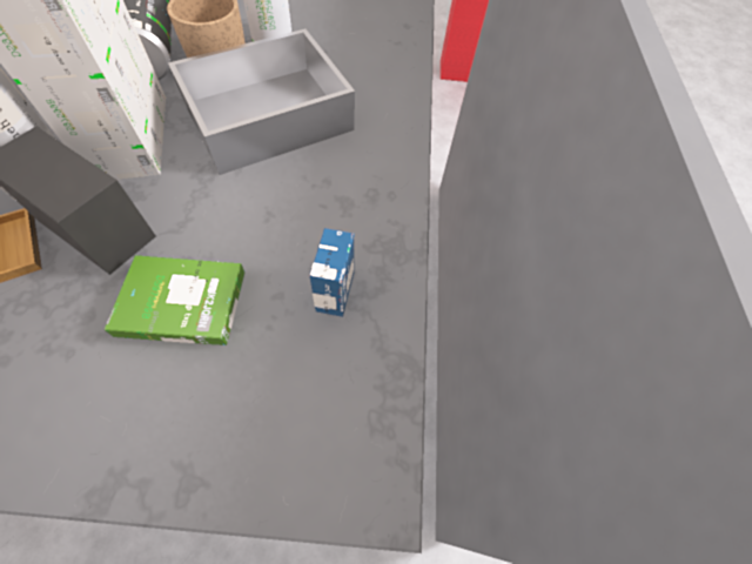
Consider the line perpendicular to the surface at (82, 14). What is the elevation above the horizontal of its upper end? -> around 0°
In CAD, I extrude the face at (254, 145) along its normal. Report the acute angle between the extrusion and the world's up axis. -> around 90°
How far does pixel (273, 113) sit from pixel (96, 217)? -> around 19 centimeters
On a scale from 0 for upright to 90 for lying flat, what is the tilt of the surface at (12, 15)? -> around 0°
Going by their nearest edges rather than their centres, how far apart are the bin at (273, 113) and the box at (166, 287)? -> around 12 centimeters
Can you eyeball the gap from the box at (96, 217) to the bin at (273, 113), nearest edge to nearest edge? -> around 9 centimeters
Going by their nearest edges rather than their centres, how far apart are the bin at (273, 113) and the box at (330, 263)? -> around 16 centimeters
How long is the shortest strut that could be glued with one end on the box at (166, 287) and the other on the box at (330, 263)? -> around 7 centimeters
